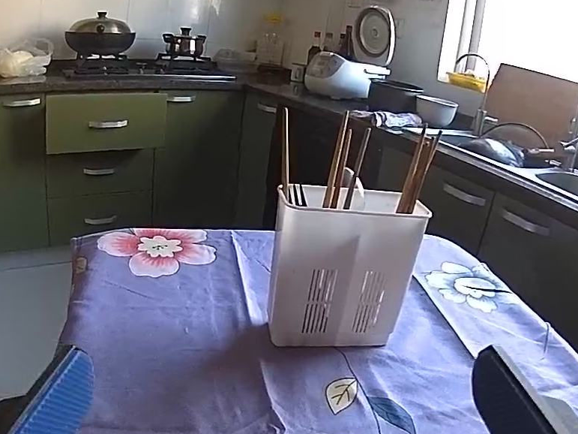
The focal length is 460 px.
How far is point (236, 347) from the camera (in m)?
0.460
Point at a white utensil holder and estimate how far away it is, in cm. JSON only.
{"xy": [342, 264], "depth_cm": 43.4}
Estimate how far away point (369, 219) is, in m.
0.416
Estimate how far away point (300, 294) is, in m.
0.444
